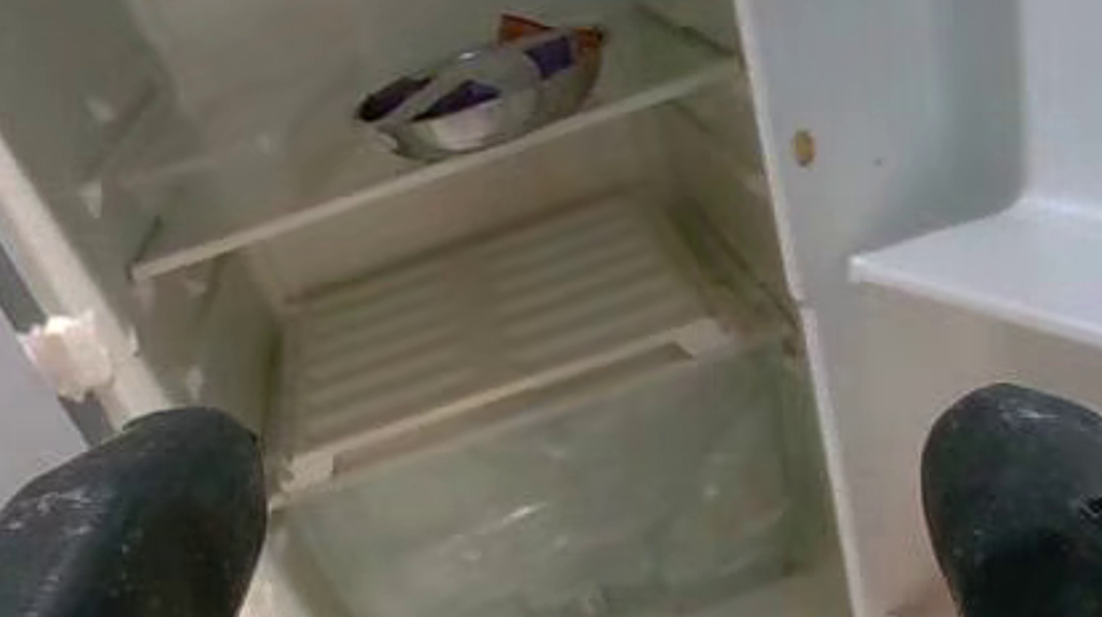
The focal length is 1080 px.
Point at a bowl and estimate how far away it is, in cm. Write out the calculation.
Pixel: (475, 83)
Edges: (377, 132), (599, 58)
Size in the image = √((599 − 377)² + (132 − 58)²) = 234 px
Real size ≈ 13.5 cm
Distance from the camera = focal length × real size / size in the image = 1080 × 13.5 / 234 = 62.3 cm
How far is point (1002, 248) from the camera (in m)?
0.426
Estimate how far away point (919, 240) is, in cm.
45.1
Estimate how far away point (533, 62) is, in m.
0.640
